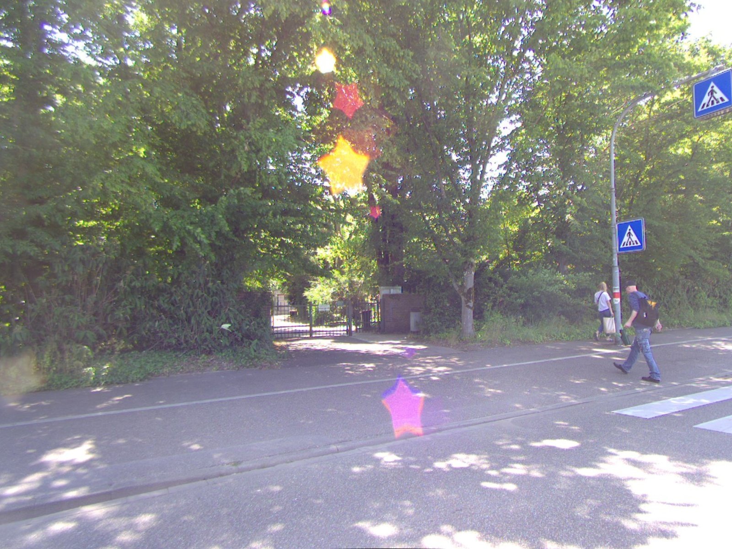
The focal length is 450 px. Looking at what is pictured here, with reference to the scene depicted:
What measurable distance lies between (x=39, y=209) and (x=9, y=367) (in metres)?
2.76

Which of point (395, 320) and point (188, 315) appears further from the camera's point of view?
point (395, 320)

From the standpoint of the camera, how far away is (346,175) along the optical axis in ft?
34.3

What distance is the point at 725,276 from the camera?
66.1 feet

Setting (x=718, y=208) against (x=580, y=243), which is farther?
(x=718, y=208)

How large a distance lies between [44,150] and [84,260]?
83.4 inches

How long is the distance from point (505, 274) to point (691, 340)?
18.0ft

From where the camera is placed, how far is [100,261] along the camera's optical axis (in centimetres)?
893

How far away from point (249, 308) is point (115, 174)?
521 centimetres

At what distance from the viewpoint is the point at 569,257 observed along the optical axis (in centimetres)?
1574

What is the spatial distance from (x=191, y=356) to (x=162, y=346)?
102 cm

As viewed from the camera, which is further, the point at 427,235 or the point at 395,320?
the point at 395,320

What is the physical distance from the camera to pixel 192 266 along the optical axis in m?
9.37

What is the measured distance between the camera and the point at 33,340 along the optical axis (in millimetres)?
8790

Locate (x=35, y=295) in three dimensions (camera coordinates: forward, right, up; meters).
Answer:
(8.57, -6.01, -0.37)

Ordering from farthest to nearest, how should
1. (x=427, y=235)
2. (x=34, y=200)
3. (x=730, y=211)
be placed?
(x=730, y=211) → (x=427, y=235) → (x=34, y=200)

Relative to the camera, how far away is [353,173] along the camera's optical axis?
10883 millimetres

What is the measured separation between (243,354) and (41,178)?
5343 millimetres

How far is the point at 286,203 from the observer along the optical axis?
30.6ft

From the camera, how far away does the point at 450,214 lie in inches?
494

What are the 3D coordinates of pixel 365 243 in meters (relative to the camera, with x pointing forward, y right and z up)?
(22.53, 0.01, 1.50)

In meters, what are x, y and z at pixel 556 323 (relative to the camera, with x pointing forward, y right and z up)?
(12.95, 5.62, -1.38)

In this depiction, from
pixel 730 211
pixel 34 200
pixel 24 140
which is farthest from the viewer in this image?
pixel 730 211
